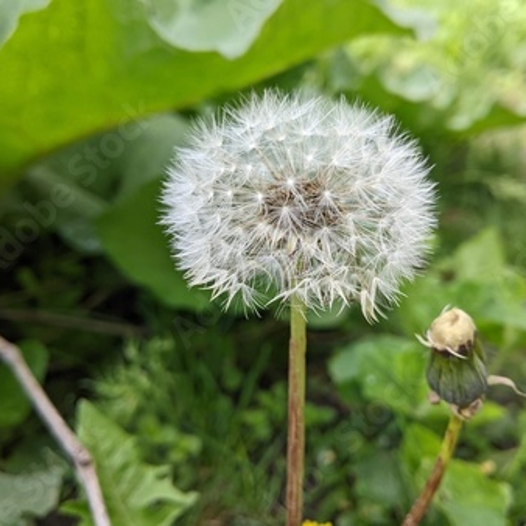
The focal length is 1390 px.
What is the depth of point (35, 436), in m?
0.349
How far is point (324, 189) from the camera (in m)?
0.252
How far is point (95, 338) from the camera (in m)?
0.383
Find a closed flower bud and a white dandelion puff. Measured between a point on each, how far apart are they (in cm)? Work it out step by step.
Closed flower bud: at (458, 363), depth ≈ 25.6 cm
White dandelion puff: at (301, 204), depth ≈ 25.0 cm
Offset in the image plane ≈ 4.1 cm
Depth offset = 25.6 − 25.0 = 0.6 cm
Total distance = √(offset in the image plane² + depth offset²) = √(4.1² + 0.6²) = 4.1 cm
